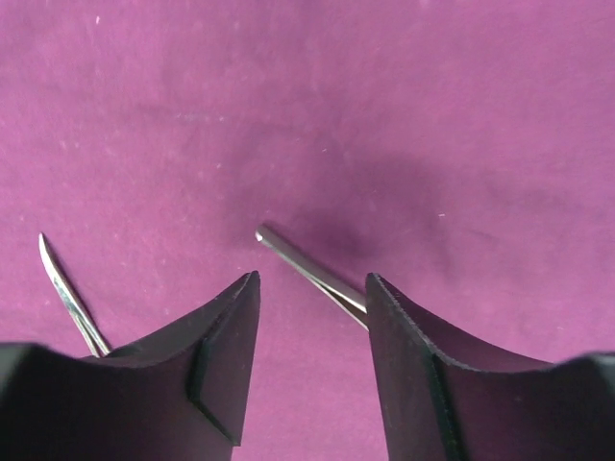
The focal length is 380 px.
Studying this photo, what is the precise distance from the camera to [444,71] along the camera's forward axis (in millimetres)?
128

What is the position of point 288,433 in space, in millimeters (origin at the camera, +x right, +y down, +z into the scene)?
(-16, 120, 228)

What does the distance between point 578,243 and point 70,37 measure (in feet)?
0.684

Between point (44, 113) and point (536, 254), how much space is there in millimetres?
205

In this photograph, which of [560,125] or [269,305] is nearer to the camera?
[560,125]

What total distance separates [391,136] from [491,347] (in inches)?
3.35

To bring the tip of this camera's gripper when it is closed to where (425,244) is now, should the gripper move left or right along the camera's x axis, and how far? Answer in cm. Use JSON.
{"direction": "right", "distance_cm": 4.8}

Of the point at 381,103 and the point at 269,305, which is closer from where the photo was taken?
the point at 381,103

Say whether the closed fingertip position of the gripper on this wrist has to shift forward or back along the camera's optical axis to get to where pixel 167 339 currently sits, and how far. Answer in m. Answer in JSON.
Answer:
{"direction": "back", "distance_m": 0.067}

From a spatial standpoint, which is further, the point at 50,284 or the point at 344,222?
the point at 50,284

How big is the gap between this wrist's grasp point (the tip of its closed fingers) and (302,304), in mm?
33

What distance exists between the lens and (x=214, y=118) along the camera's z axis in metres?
0.140

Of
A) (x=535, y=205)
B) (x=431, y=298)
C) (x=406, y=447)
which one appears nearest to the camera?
(x=406, y=447)

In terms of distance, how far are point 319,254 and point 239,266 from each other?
0.037 meters

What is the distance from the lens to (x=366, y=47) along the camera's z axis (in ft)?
0.413

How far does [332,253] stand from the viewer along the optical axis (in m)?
0.165

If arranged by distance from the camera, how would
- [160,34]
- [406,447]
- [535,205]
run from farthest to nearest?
[535,205] > [160,34] > [406,447]

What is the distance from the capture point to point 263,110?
0.452 feet

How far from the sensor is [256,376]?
205mm

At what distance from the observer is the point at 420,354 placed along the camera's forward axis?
0.246 feet

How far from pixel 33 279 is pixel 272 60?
6.14 inches

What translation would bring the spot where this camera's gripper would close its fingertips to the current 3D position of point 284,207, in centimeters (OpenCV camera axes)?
(-1.1, -3.0, 0.6)

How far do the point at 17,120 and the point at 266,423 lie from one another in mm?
195

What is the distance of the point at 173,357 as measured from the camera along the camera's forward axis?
67 millimetres

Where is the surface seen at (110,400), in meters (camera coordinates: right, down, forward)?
(-0.026, 0.021, 0.048)

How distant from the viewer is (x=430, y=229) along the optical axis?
0.156 m

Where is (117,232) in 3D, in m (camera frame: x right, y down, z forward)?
(-0.088, -0.002, 0.167)
